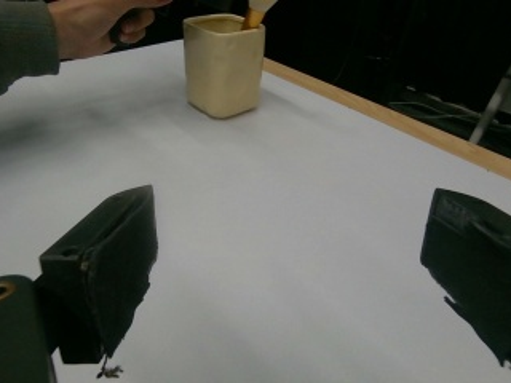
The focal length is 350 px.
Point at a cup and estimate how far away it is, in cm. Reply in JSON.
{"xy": [224, 48], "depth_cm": 39.7}
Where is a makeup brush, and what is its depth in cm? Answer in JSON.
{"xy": [254, 21], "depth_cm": 42.6}
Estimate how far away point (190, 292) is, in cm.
25.7
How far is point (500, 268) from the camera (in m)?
0.069
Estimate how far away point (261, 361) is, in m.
0.221
